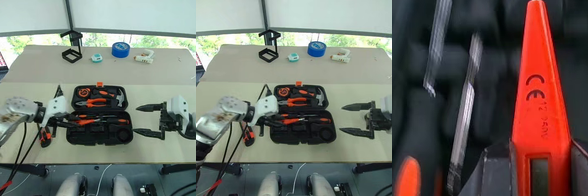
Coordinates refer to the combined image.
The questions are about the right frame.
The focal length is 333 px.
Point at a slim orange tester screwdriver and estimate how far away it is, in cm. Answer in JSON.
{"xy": [539, 141], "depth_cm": 8.8}
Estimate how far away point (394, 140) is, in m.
0.161
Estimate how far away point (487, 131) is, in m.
0.166
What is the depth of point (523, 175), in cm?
8.6
